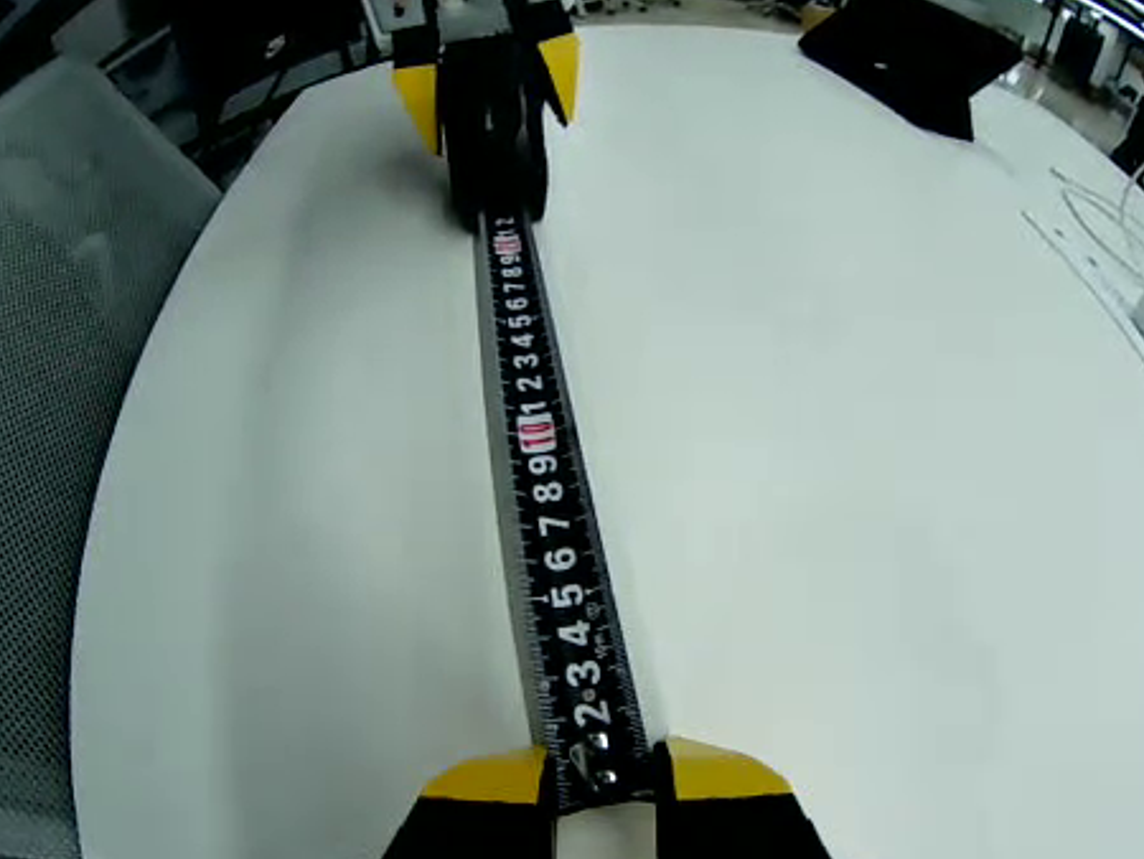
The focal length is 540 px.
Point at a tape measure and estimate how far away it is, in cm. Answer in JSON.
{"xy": [565, 621], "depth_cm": 12.9}
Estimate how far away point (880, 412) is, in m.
0.174
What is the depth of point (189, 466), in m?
0.172
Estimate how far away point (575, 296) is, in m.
0.203
